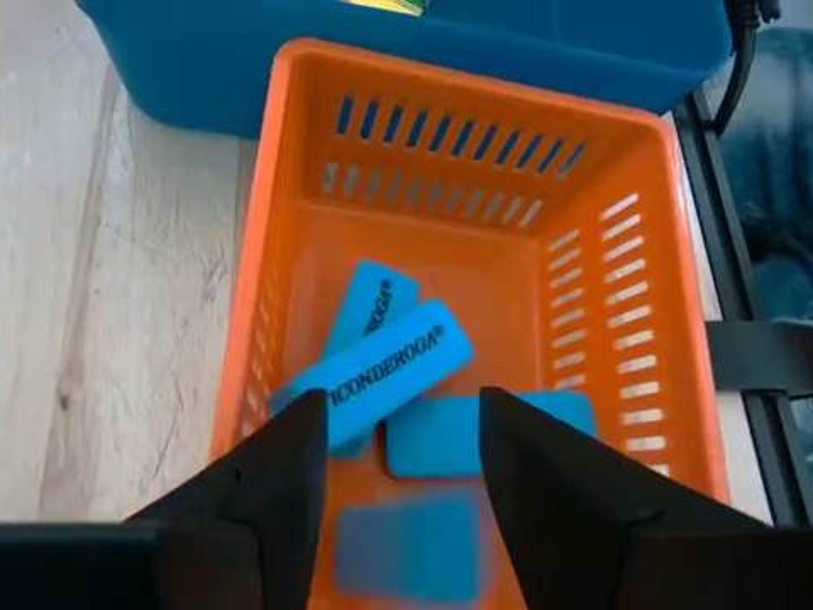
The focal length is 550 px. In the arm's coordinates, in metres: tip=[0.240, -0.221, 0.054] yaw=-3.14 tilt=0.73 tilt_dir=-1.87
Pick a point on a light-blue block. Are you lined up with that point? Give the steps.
Light-blue block: pixel (402, 358)
Going straight down, the gripper lands at: (346, 433)
Gap right in the picture ≈ 0.016 m
Gap up in the picture ≈ 0.021 m
Picture right, in the arm's axes = (cos(yaw), sin(yaw)) = (cos(-3.14), sin(-3.14)) = (-1.000, -0.002)
Picture up, in the arm's axes = (-sin(yaw), cos(yaw)) = (0.002, -1.000)
Move = gap right × picture right + gap up × picture up = 0.016 × (-1.000, -0.002) + 0.021 × (0.002, -1.000) = (-0.016, -0.021) m
Target = tip + move = (0.240, -0.221) + (-0.016, -0.021) = (0.224, -0.242) m
Distance to move = √((-0.016)² + (-0.021)²) = 0.026 m
Lined up (within 0.02 m)? 0.026 ≥ 0.02, so no
